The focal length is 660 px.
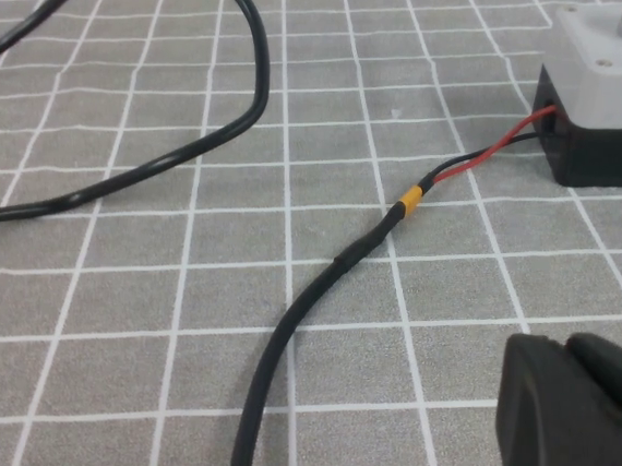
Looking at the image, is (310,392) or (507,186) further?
(507,186)

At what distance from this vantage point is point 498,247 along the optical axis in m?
0.311

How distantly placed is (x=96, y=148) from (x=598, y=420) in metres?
0.345

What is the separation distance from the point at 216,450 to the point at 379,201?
0.509ft

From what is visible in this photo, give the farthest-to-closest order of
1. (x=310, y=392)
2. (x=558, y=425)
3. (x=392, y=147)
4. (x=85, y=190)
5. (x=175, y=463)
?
(x=392, y=147)
(x=85, y=190)
(x=310, y=392)
(x=175, y=463)
(x=558, y=425)

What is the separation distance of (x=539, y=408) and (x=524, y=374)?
11mm

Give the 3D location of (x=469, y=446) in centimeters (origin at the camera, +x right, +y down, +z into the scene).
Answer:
(5.6, 7.6, 23.5)

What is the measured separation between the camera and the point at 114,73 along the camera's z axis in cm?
44.7

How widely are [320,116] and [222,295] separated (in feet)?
0.501

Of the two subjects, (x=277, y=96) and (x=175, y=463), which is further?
(x=277, y=96)

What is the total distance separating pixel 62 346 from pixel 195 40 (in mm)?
277

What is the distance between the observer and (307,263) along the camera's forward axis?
1.004 feet

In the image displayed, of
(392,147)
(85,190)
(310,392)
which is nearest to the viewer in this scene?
(310,392)

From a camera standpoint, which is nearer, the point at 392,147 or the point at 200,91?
the point at 392,147

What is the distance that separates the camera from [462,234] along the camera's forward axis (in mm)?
319

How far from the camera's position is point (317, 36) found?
0.477 m

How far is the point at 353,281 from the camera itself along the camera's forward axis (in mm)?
297

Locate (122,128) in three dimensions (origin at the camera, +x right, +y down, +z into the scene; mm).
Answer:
(-113, -63, 397)

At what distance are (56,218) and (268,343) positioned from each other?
5.59 inches

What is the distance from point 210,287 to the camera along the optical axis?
0.296m

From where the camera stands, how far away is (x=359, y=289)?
29.3 cm

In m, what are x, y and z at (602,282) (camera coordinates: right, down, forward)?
(0.127, 0.022, 0.293)

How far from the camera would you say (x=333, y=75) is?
43.6cm
